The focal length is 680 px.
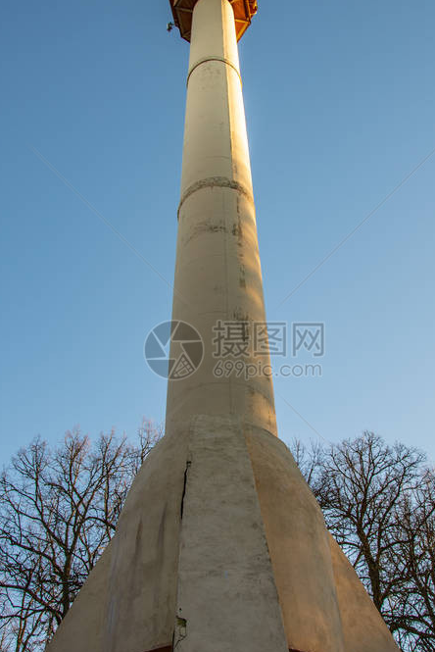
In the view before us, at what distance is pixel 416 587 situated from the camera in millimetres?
15311

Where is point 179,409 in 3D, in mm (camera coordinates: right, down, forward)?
(-394, 877, 7110)

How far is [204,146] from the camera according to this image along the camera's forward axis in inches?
400

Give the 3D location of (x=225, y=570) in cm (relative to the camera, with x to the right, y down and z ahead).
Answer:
(6, 168, 462)

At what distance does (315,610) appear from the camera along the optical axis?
521 centimetres

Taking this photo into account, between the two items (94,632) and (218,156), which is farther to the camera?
(218,156)

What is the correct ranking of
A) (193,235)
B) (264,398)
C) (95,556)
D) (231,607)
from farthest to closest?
(95,556) → (193,235) → (264,398) → (231,607)

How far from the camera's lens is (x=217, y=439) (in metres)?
6.06

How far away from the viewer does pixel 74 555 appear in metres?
16.7

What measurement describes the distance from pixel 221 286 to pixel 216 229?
3.44 ft

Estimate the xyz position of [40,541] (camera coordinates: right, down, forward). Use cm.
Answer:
(-442, 540, 1690)

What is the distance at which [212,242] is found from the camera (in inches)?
336

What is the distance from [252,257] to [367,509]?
11.2 metres

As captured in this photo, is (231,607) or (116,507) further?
(116,507)

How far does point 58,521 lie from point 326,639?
13.4m

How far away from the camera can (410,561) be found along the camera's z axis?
15.5m

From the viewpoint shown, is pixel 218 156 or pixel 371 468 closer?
pixel 218 156

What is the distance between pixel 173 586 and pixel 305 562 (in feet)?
3.64

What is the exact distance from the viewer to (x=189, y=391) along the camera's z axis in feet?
23.4

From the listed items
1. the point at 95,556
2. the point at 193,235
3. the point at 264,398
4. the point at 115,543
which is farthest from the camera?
the point at 95,556

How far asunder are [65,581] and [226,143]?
1064 centimetres

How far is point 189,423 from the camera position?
6413 mm

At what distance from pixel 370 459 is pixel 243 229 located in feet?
39.2
